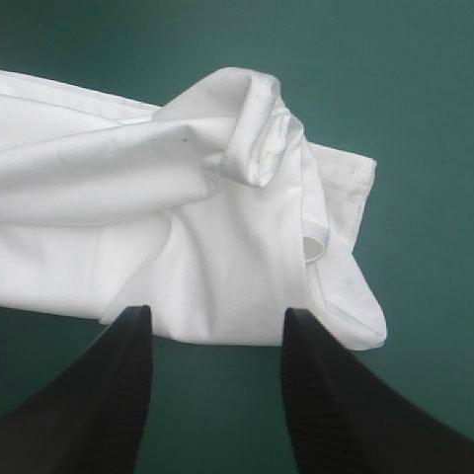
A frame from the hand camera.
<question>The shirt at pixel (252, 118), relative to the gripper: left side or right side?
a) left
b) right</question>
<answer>b)</answer>
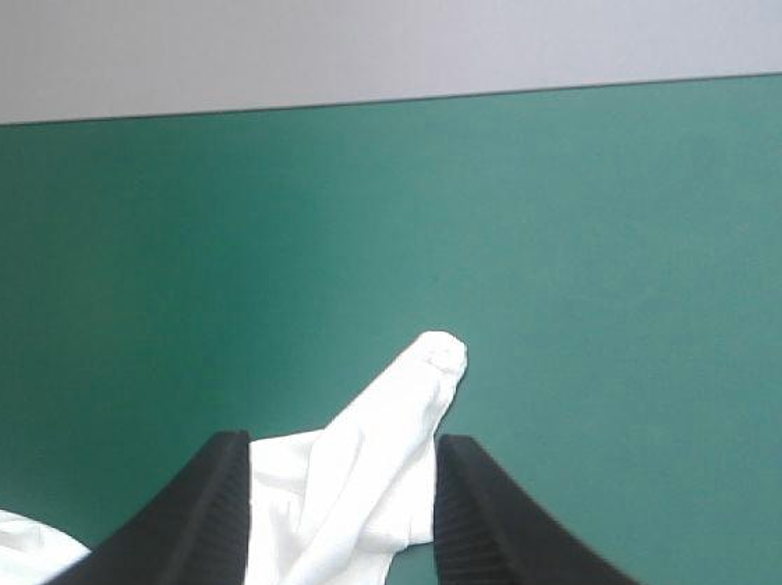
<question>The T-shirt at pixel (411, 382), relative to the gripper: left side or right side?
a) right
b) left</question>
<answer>a)</answer>
